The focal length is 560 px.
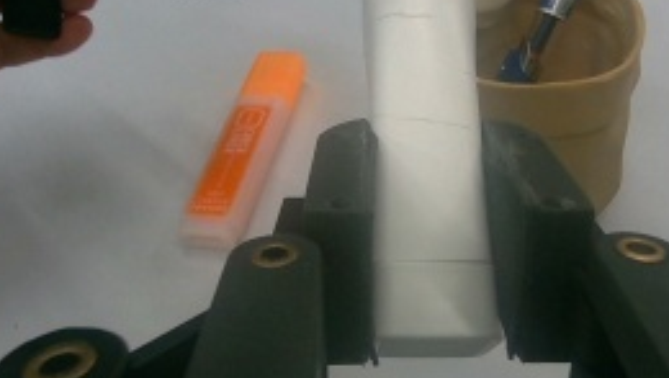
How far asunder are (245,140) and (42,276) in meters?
0.10

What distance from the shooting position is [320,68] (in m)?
0.31

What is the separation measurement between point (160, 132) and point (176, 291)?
0.10 meters

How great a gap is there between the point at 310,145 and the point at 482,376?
13.5 centimetres

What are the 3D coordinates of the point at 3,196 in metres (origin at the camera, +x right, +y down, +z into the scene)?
(-0.156, 0.003, 0.281)

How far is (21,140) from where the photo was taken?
1.017 feet

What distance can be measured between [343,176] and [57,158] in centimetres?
26.3

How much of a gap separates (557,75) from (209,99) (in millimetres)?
182

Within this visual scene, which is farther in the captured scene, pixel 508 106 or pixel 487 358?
pixel 487 358

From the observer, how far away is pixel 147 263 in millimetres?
235

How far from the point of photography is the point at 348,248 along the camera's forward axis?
0.07 meters

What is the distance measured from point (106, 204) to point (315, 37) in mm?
150

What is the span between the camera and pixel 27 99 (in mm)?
337

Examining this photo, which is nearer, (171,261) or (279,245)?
(279,245)

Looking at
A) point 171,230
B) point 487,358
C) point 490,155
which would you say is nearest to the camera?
point 490,155

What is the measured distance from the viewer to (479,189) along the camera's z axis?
81 millimetres

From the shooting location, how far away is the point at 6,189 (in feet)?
0.93

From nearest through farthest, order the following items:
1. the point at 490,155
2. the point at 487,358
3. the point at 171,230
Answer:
the point at 490,155
the point at 487,358
the point at 171,230

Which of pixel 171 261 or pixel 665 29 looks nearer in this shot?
pixel 171 261

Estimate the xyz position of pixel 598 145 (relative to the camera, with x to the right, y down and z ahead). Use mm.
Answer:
(83, -14, 168)

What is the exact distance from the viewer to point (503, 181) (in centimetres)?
7.3

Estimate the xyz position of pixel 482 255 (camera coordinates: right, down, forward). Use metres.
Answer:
(0.021, 0.009, 0.078)

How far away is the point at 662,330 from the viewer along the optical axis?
0.156 feet
